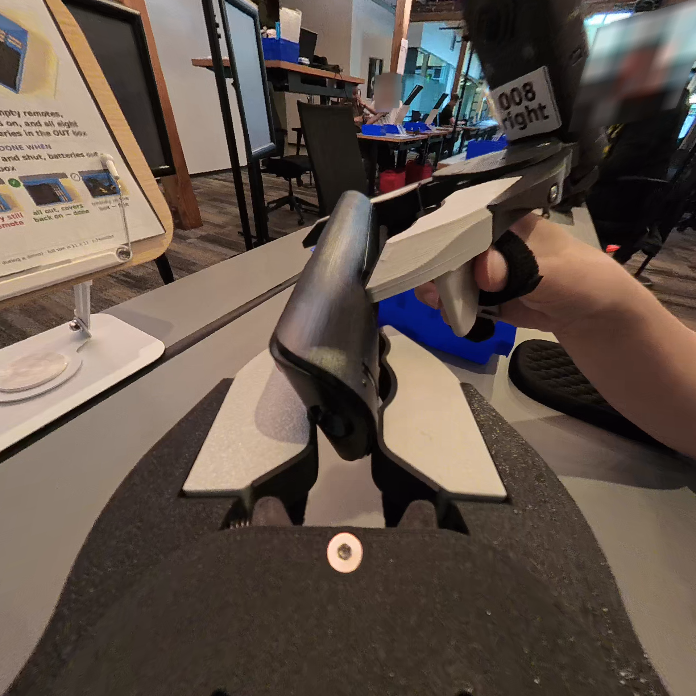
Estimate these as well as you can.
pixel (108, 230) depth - 0.281 m.
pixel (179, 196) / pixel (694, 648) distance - 3.287 m.
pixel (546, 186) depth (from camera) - 0.118 m.
